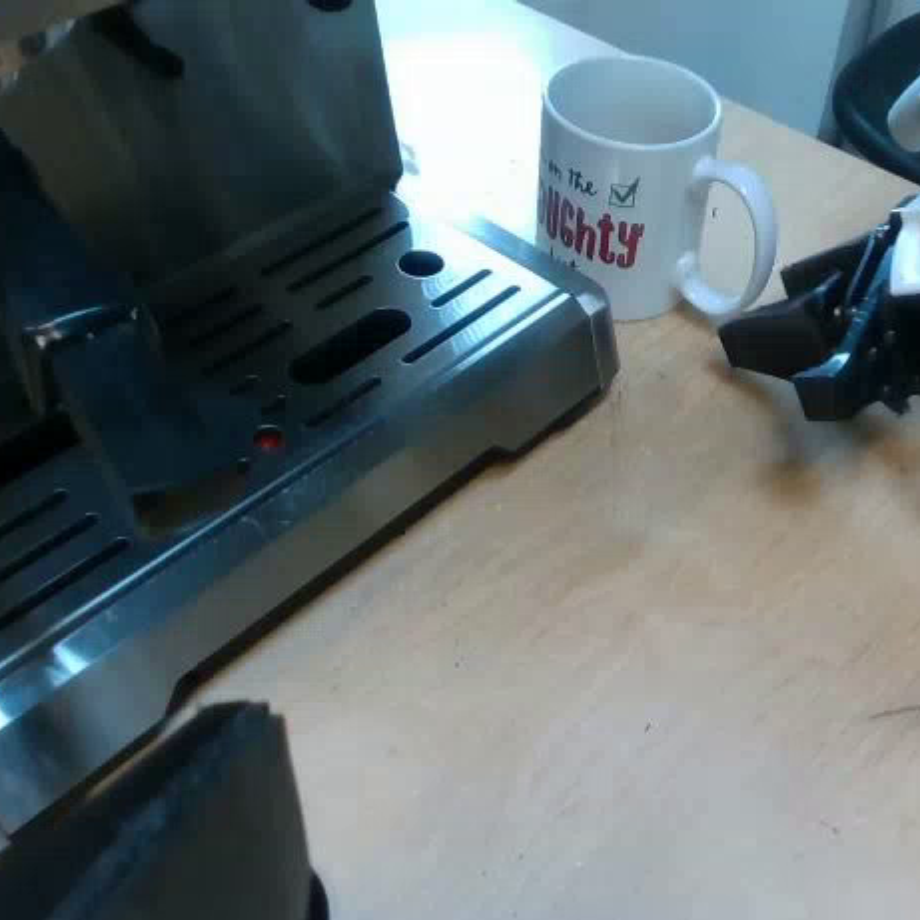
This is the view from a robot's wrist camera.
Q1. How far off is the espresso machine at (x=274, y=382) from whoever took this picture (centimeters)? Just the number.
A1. 44.0

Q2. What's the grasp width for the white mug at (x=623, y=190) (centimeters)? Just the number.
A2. 10.2

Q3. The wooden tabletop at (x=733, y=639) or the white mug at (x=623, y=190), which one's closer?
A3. wooden tabletop

